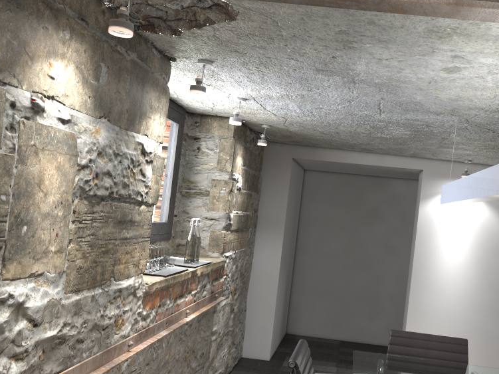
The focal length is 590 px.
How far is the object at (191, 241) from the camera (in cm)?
384.5
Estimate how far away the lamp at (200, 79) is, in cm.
278.5
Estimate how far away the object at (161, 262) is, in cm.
343.8
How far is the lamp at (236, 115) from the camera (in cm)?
365.5
